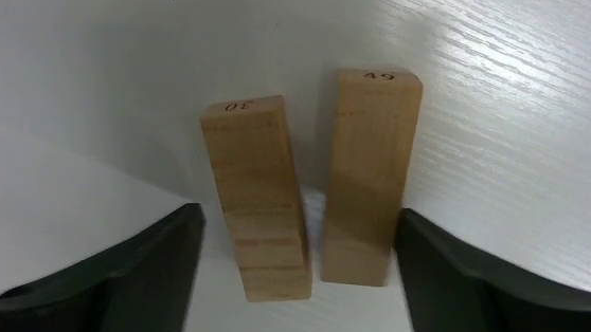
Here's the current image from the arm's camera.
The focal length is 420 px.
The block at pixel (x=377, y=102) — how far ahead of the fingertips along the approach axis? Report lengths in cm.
Around 0.6 cm to go.
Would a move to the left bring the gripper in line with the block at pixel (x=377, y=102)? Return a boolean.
False
